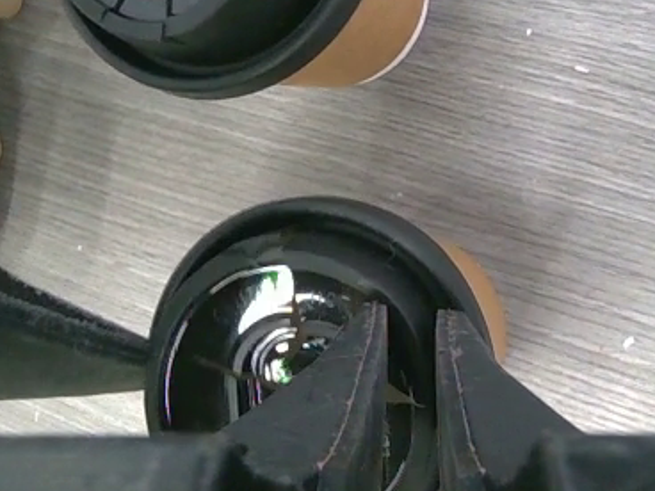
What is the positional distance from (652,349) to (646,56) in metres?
0.095

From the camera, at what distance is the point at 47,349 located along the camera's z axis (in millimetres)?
149

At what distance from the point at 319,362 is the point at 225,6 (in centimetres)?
8.0

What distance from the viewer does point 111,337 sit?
0.531 ft

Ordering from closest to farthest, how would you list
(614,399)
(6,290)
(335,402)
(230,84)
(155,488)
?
(155,488), (335,402), (6,290), (230,84), (614,399)

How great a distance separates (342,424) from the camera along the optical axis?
0.085 m

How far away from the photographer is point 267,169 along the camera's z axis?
26.7 cm

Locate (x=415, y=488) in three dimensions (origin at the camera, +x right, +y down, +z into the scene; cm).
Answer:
(1.9, 5.2, 14.8)

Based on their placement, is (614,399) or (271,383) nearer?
(271,383)

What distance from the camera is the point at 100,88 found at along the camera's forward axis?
29.5 cm

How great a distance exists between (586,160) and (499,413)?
15.6 cm

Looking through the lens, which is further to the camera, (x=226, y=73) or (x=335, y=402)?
(x=226, y=73)

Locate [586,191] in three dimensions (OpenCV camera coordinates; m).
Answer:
(0.085, -0.018, 0.221)

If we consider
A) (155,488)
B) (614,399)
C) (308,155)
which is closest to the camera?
(155,488)

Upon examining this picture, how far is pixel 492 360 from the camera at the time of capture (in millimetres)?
108

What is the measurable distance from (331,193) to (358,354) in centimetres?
15.0

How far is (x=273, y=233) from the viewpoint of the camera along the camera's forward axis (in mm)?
159

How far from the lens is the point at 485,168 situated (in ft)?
0.768

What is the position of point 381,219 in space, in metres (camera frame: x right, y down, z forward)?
(0.012, -0.006, 0.154)

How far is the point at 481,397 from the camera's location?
9.2 centimetres

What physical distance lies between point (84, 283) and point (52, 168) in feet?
0.165

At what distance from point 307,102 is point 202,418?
0.438 ft

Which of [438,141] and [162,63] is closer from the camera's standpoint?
[162,63]
